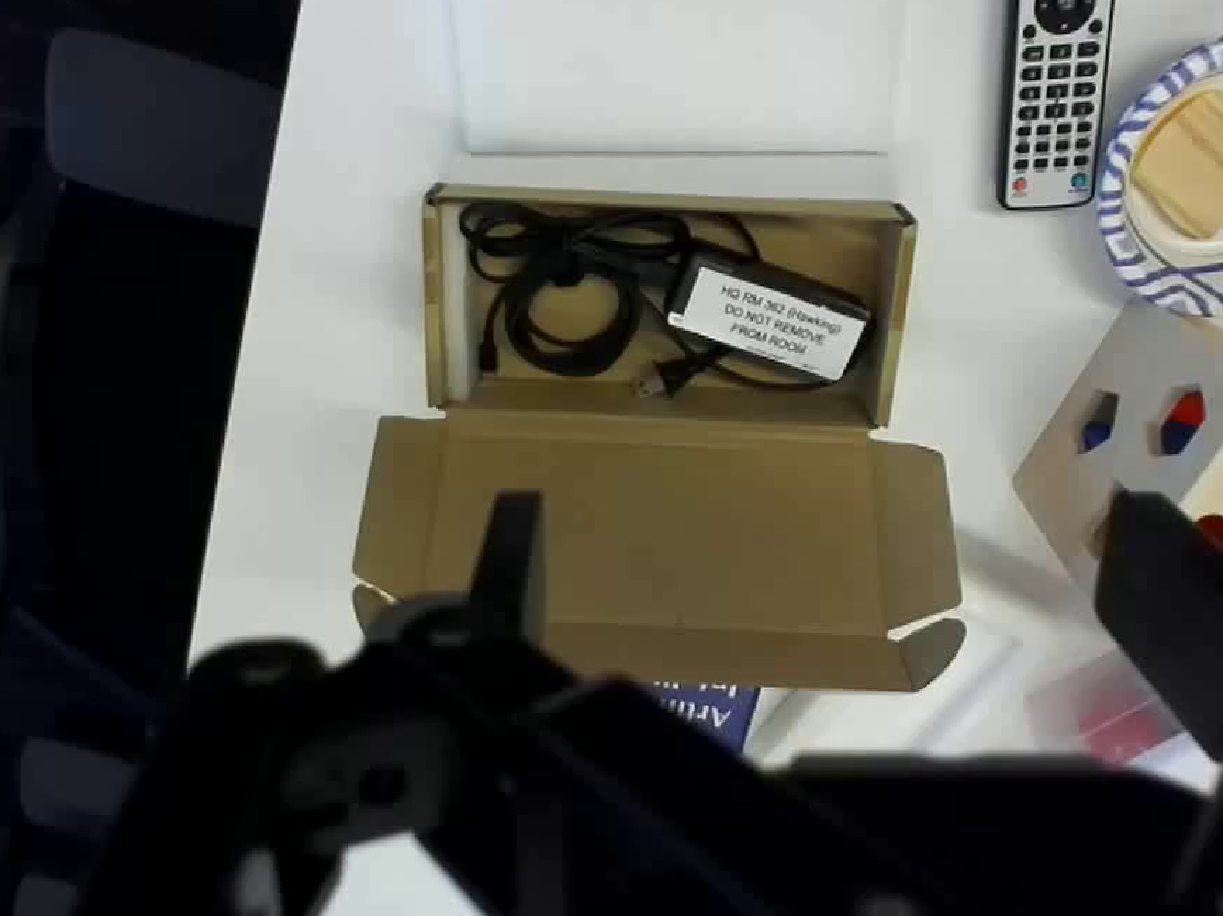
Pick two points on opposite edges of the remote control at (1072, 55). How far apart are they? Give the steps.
Physical size ≈ 4.9 cm
Endpoints: (1010, 52), (1107, 58)
Size in pixels = √((1107 - 1010)² + (58 - 52)²) = 97 px
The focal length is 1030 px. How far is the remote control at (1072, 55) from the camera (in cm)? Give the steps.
Distance from the camera = focal length × physical size / size in pixels = 1030 × 4.9 / 97 = 52.0 cm
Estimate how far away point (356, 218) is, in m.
0.588
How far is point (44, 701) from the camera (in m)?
1.434
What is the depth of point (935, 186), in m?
0.571
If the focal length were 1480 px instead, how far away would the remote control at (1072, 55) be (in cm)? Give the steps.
Distance from the camera = focal length × physical size / size in pixels = 1480 × 4.9 / 97 = 74.8 cm
